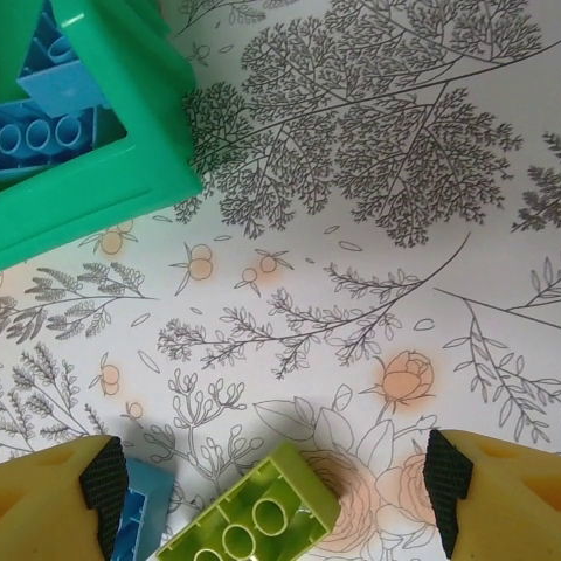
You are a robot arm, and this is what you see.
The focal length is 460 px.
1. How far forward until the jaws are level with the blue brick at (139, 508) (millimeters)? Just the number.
58
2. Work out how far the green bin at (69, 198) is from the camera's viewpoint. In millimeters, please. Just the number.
168
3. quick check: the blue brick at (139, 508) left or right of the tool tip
left
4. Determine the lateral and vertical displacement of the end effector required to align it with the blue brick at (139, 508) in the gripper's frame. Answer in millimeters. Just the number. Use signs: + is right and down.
[-54, 90]
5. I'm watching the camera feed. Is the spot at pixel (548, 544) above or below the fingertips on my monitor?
below
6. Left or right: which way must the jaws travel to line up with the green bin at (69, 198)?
left
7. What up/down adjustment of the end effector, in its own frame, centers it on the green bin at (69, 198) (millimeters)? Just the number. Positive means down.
-28
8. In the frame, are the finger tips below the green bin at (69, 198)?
yes
